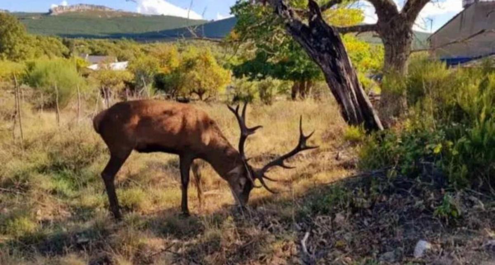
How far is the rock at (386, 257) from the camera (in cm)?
405.9
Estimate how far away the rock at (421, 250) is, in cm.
402.7
